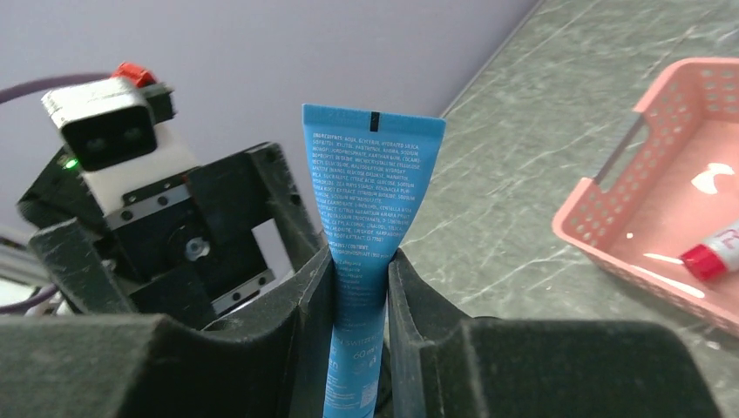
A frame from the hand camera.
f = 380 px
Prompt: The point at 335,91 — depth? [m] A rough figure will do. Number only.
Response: 0.68

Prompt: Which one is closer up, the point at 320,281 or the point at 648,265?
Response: point at 320,281

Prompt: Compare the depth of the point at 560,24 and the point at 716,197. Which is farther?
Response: point at 560,24

